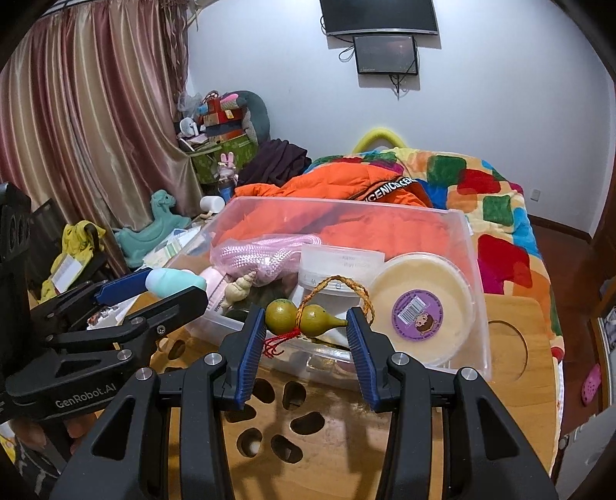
- Which one's further back, the surface at (163,197) or the surface at (133,338)?
Options: the surface at (133,338) | the surface at (163,197)
- the surface at (163,197)
- Which one's further back, the surface at (196,190) or the surface at (132,241)?
Options: the surface at (132,241) | the surface at (196,190)
- the surface at (196,190)
- Which one's further back, the surface at (476,127) or the surface at (336,186)?
Options: the surface at (336,186) | the surface at (476,127)
- the surface at (476,127)
